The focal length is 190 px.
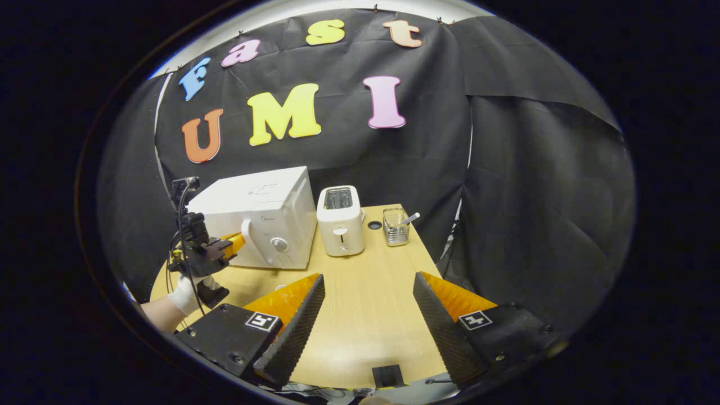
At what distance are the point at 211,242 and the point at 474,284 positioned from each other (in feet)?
3.980

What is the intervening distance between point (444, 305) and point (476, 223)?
2.998 ft

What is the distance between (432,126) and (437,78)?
0.299 meters

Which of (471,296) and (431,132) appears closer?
(471,296)

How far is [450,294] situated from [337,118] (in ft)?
2.659

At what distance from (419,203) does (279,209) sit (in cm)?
74.6

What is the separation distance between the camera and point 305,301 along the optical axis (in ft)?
0.316

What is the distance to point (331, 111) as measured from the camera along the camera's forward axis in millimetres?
688

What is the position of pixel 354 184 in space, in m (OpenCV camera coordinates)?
(-0.038, -0.123, 0.857)

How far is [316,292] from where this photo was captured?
0.117 metres

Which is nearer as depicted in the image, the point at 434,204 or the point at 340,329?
the point at 340,329

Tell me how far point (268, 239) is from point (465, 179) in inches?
37.49

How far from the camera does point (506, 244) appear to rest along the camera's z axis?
0.591m

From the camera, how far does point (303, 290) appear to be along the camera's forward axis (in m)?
0.111

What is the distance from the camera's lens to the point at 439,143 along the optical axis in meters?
0.765

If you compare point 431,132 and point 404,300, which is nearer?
point 404,300

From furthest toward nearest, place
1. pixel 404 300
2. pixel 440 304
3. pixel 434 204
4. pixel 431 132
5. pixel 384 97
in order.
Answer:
pixel 434 204, pixel 431 132, pixel 384 97, pixel 404 300, pixel 440 304

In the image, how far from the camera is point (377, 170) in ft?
2.725

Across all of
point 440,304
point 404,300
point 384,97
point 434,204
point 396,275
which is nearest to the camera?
point 440,304

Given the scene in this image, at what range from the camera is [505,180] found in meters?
0.561

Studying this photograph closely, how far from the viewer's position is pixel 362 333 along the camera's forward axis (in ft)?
0.989

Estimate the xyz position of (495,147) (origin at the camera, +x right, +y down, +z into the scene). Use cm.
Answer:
(57.1, -29.0, 57.4)

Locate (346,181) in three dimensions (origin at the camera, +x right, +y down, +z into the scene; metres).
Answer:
(-0.073, -0.137, 0.847)
